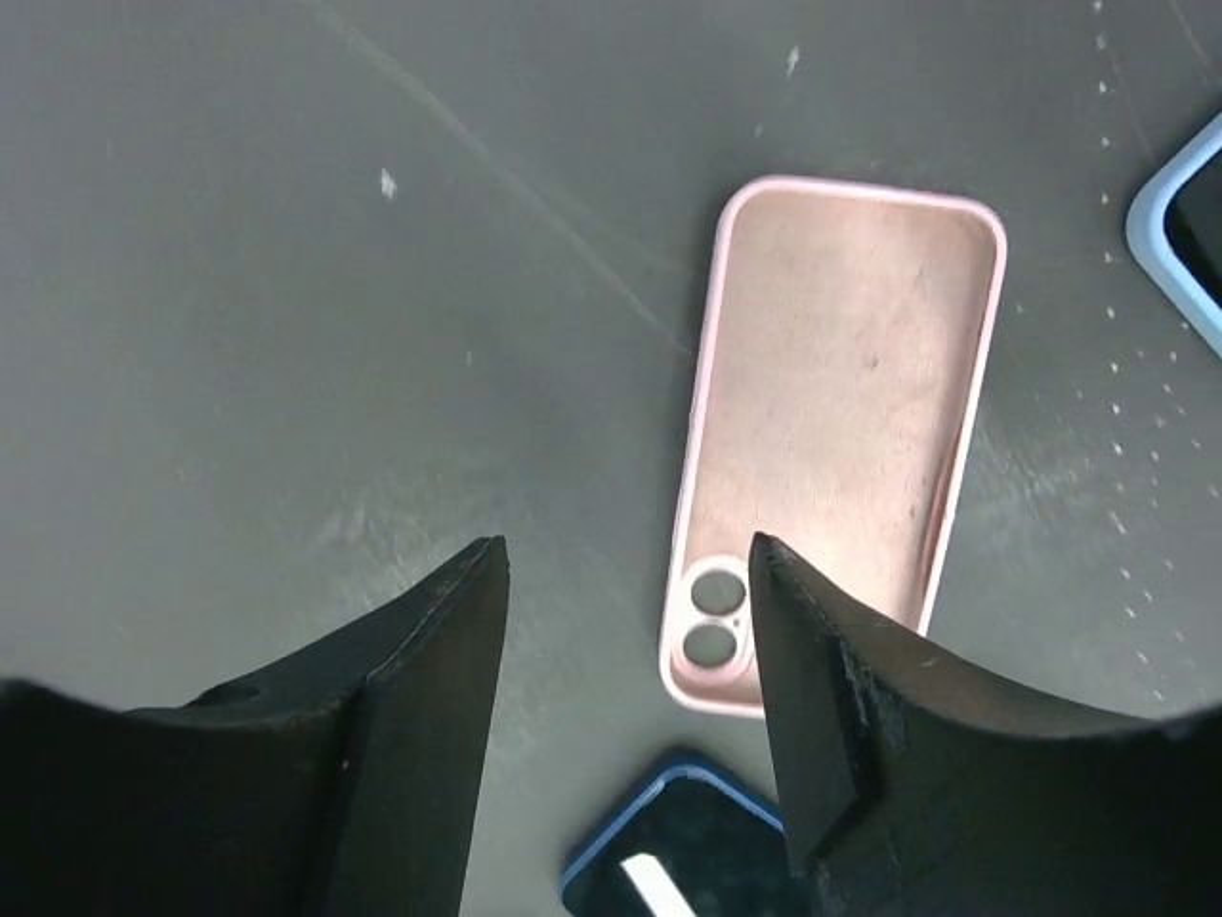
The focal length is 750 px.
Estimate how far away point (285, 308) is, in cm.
21.4
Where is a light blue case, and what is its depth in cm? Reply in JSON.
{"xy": [1148, 214], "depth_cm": 18.7}
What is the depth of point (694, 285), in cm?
20.7
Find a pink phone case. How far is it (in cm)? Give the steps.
Pixel: (854, 295)
Edge pixels: (690, 434), (962, 473)
Size in pixels = sqrt((962 - 690)**2 + (473 - 434)**2) = 275 px
Physical size ~ 7.9 cm
Distance from the camera = focal length * physical size / size in pixels = 750 * 7.9 / 275 = 21.5 cm
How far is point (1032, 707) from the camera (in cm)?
6.7
